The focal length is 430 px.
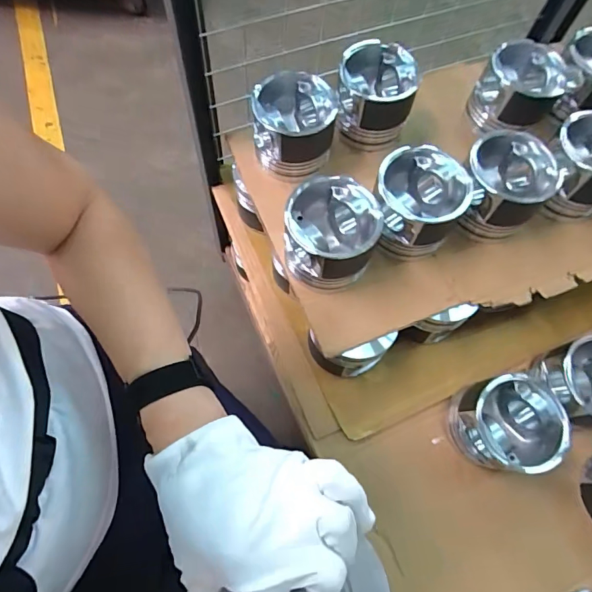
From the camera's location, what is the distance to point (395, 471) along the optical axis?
58.3 centimetres

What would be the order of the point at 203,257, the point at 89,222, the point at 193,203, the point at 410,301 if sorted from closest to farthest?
1. the point at 89,222
2. the point at 410,301
3. the point at 203,257
4. the point at 193,203

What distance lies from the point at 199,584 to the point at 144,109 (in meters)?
1.29

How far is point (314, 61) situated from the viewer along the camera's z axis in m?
0.65

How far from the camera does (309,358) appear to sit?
632mm

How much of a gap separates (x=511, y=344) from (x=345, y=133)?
0.40 meters

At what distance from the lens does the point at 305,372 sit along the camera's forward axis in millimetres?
630

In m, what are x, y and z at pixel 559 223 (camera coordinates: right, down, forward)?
(0.376, -0.103, 0.613)

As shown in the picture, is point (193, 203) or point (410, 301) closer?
point (410, 301)

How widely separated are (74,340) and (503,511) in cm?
55.4

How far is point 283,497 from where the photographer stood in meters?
0.27

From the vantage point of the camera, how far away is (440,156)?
1.763ft

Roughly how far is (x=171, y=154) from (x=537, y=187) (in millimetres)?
974

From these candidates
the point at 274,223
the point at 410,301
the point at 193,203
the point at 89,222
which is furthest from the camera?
the point at 193,203

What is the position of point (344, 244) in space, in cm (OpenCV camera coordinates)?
(6.2, -6.6, 55.1)

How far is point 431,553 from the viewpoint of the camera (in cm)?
55.0

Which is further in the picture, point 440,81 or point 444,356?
point 440,81

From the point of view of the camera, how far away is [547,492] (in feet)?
1.83

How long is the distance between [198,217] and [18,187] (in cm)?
90.3

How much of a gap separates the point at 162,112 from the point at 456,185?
98.3cm

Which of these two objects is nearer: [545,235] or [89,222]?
[89,222]

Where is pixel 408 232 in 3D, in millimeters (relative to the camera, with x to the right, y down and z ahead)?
(142, -80, 543)

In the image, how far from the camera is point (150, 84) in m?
1.25
